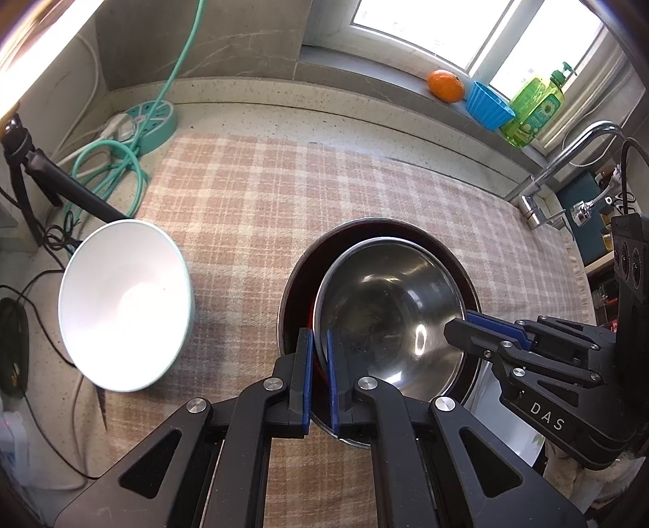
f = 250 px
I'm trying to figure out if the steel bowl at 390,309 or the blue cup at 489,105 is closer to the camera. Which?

The steel bowl, I think.

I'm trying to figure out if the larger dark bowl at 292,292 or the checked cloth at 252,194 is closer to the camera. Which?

The larger dark bowl, I think.

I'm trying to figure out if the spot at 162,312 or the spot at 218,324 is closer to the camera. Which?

The spot at 162,312, I think.

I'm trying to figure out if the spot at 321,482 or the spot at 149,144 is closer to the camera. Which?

The spot at 321,482, I think.

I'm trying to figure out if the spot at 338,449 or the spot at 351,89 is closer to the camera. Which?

The spot at 338,449, I think.

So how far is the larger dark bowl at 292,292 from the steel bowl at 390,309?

Best guess: 7.9 centimetres.

